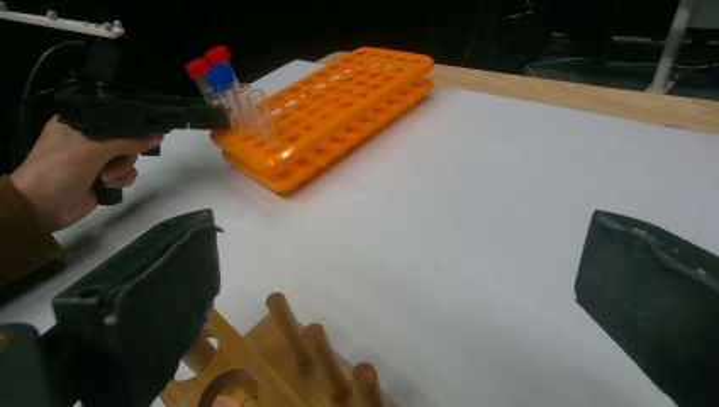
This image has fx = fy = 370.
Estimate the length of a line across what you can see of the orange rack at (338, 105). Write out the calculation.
Real size ≈ 24.5 cm
Opposite edges: (240, 168), (425, 56)
Apparent size = √((425 − 240)² + (168 − 56)²) = 216 px
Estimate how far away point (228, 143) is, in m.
0.37
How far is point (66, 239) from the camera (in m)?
0.38
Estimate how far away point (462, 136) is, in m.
0.38
